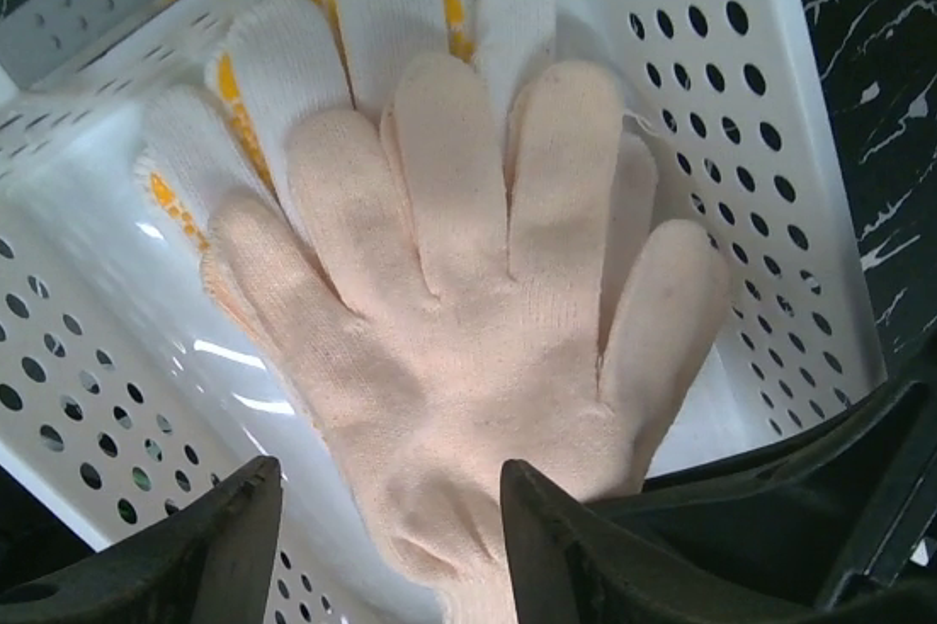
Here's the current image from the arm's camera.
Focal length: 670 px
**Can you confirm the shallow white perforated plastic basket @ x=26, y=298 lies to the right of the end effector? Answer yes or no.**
no

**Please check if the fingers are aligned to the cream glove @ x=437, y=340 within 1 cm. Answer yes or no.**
no

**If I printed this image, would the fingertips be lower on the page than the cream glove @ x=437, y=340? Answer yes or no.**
yes

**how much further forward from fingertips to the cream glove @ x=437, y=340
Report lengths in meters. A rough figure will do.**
0.07 m

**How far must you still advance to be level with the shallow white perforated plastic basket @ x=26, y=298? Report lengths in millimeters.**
64 mm

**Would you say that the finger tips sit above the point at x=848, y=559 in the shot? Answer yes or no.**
yes

